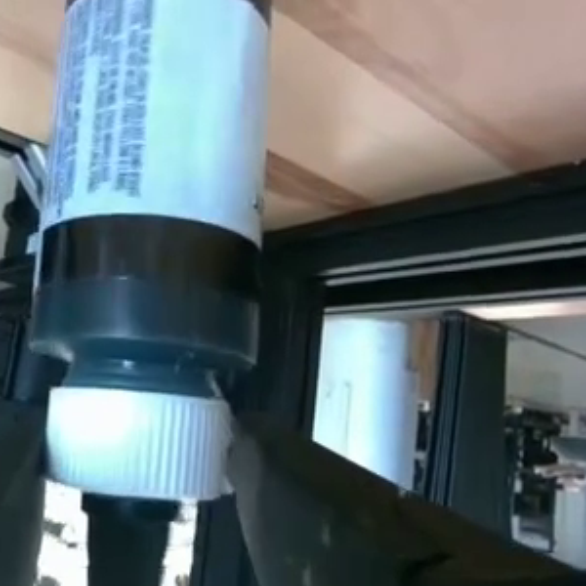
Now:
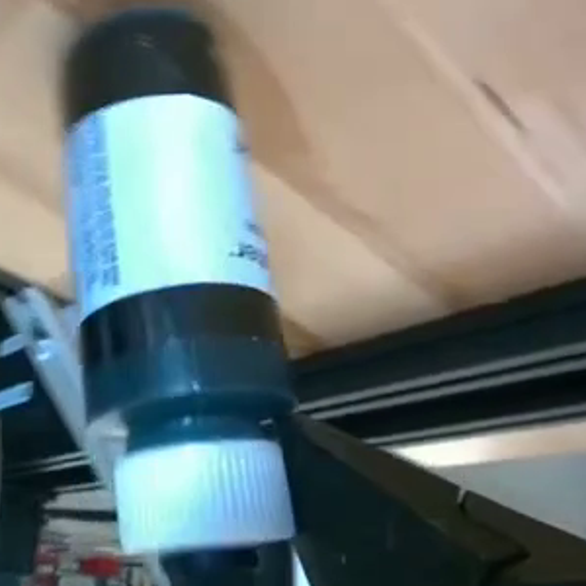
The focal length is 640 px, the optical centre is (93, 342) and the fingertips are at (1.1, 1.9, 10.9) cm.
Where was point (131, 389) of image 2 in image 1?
[71, 323]
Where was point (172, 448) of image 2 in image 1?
[105, 392]
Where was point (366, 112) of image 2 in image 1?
out of view
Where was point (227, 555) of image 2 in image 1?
[149, 506]
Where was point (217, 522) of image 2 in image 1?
[146, 478]
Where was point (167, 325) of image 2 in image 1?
[119, 258]
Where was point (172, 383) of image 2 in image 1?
[112, 326]
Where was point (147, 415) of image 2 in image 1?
[88, 349]
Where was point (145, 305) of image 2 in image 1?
[101, 231]
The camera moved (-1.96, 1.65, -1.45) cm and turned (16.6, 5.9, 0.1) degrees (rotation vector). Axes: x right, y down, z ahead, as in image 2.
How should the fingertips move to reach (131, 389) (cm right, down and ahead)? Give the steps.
In image 1: (71, 323)
Lens distortion: small
Without the rotation = (71, 323) rotated by (-16.6, -5.9, -0.1) degrees = (2, 513)
Disparity in x = 2 - 131 = -129 px
Pixels from centre = 2 - 93 = -91 px
Depth = (focal length * move right - pixels from centre * move ahead) / disparity = (640 * (-1.96) - (-91) * (-1.45)) / (-129) = (-1254.4 - 131.95) / (-129) = -1386.35 / (-129) = 10.7 cm
Right of the camera = (x - centre x) * depth / focal length = (131 - 93) * 10.7 / 640 = 0.6 cm
Down from the camera = (y - centre y) * depth / focal length = (389 - 342) * 10.7 / 640 = 0.8 cm
Offset = (right, down, depth) - fingertips = (0.6, 0.8, 10.7) - (1.1, 1.9, 10.9) = (-0.5, -1.1, -0.2) cm
Would the fingertips close on that exact spot? maybe
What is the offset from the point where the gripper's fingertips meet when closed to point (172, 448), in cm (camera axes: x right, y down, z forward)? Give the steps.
In image 1: (105, 392)
Lens distortion: small
Without the rotation = (105, 392) rotated by (-16.6, -5.9, -0.1) degrees = (37, 589)
Disparity in y = 589 - 448 = 141 px
Pixels from centre = 589 - 342 = 247 px
Depth = (focal length * move down - pixels from centre * move ahead) / disparity = (640 * 1.65 - 247 * (-1.45)) / 141 = (1056 - (-358.15)) / 141 = 1414.15 / 141 = 10.0 cm
Right of the camera = (x - centre x) * depth / focal length = (172 - 93) * 10.0 / 640 = 1.2 cm
Down from the camera = (y - centre y) * depth / focal length = (448 - 342) * 10.0 / 640 = 1.7 cm
Offset = (right, down, depth) - fingertips = (1.2, 1.7, 10.0) - (1.1, 1.9, 10.9) = (0.1, -0.2, -0.9) cm
Would the fingertips close on that exact spot? yes
